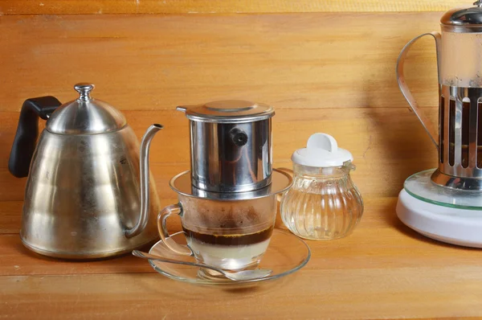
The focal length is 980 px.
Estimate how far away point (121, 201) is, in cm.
88.9
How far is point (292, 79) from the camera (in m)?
1.03
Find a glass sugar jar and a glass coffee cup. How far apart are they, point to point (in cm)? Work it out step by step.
Glass sugar jar: at (321, 192), depth: about 94.4 cm
Glass coffee cup: at (223, 222), depth: about 84.4 cm
Gap in the image plane: about 9.5 cm
Depth gap = 94.4 - 84.4 = 10.0 cm
Straight-line distance = sqrt(gap in the image plane^2 + depth gap^2) = sqrt(9.5^2 + 10.0^2) = 13.8 cm
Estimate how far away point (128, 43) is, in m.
1.02
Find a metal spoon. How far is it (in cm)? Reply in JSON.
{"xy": [224, 272], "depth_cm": 83.1}
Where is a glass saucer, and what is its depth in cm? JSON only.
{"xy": [272, 260], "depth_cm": 89.0}
